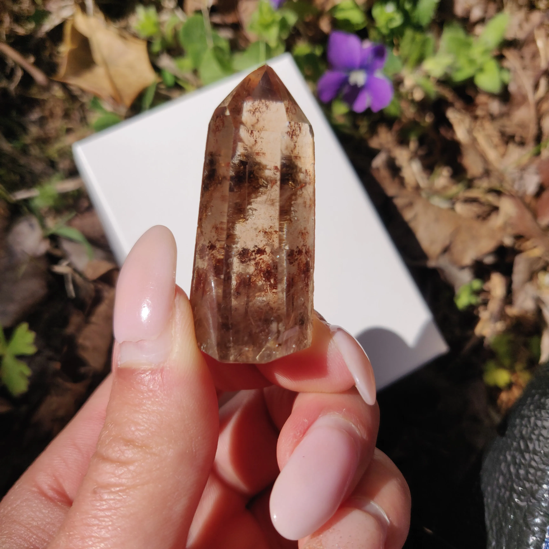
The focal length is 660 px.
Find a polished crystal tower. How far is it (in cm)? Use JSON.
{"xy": [256, 226], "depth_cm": 13.5}
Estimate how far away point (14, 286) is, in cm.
21.1
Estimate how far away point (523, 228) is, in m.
0.221
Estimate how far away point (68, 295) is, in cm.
21.6
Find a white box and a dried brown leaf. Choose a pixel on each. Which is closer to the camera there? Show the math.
White box: pixel (345, 218), depth ≈ 20.0 cm
Dried brown leaf: pixel (448, 230), depth ≈ 22.2 cm
Comparison: 20.0 < 22.2
Closer to the camera: white box
